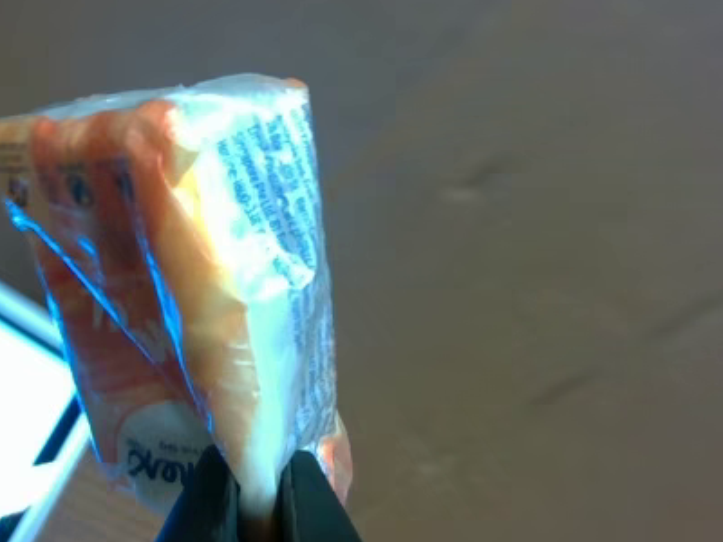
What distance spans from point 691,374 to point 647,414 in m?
0.026

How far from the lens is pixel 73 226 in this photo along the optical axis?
8.0cm

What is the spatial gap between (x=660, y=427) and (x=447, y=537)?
0.417ft

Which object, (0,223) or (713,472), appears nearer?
(0,223)

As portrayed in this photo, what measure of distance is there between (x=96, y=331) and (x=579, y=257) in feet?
0.639

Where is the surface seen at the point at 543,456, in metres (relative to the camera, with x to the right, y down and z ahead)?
(0.085, 0.089, 0.296)

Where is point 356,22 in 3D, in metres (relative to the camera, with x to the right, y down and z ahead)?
(-0.002, -0.084, 0.199)

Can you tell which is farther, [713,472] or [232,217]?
[713,472]

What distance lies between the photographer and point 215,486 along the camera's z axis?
7.6cm

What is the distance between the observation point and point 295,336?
8.8 centimetres

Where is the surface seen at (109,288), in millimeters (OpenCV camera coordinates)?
(-38, 3, 83)

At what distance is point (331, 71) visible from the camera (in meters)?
0.207

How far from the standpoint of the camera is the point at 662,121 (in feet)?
0.689

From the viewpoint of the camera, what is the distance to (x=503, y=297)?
0.250 m

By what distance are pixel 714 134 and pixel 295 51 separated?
0.143 meters

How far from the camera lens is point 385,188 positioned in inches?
9.01

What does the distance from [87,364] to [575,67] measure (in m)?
0.178

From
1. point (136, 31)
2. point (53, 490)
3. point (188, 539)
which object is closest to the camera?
point (188, 539)

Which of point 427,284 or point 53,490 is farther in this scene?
point 427,284

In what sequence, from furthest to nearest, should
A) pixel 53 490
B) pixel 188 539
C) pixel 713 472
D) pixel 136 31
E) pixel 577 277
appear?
pixel 713 472
pixel 577 277
pixel 136 31
pixel 53 490
pixel 188 539

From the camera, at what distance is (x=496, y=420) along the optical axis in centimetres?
28.6

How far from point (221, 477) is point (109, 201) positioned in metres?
0.041

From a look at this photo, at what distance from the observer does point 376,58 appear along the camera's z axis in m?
0.204
